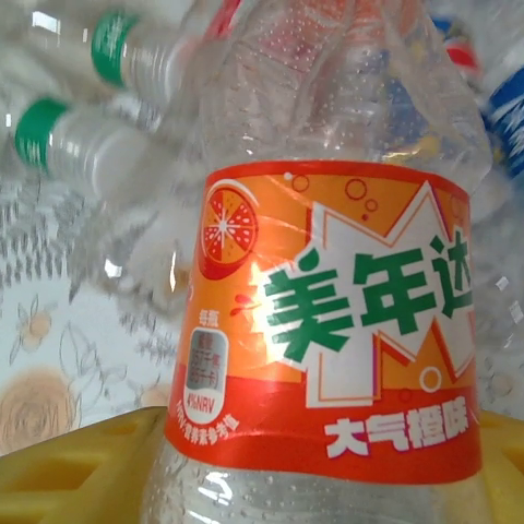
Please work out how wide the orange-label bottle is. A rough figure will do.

48 millimeters

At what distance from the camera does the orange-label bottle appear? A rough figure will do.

60 millimeters

